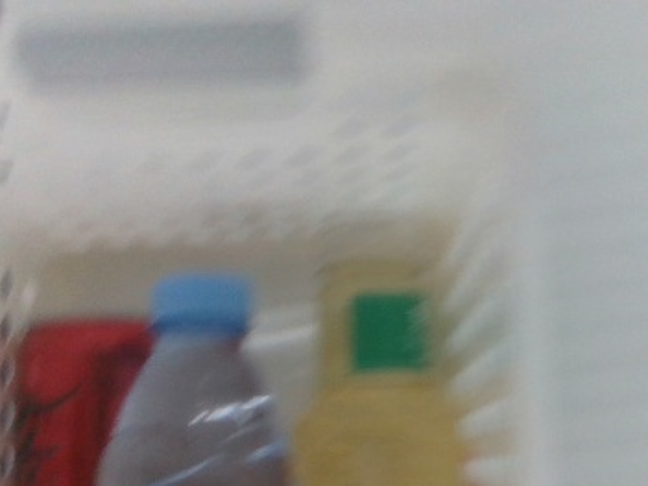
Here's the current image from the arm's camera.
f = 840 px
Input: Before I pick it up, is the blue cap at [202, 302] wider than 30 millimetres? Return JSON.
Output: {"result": false}
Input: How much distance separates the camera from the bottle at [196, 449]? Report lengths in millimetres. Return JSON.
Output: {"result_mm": 230}
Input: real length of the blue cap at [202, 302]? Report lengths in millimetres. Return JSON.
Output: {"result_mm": 28}
